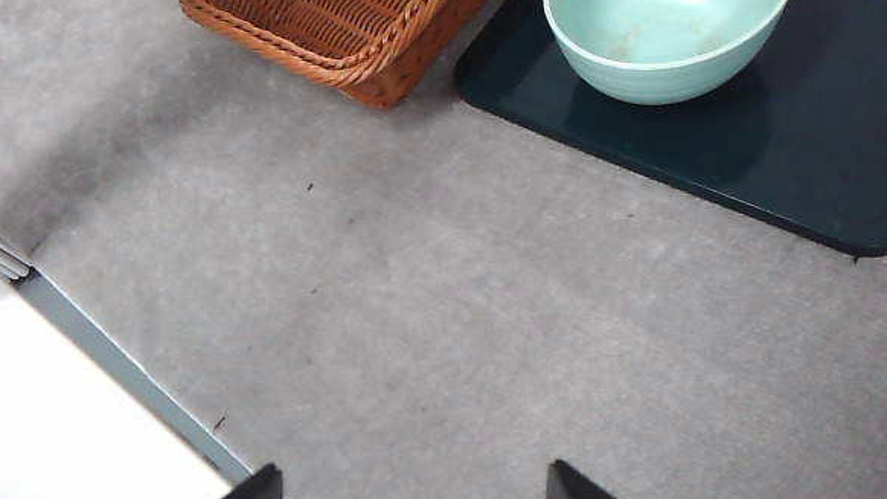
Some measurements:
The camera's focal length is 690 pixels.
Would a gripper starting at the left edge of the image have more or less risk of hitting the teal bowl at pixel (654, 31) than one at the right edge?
less
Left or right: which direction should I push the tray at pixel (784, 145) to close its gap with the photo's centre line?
left
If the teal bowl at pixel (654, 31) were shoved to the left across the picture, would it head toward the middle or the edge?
the middle
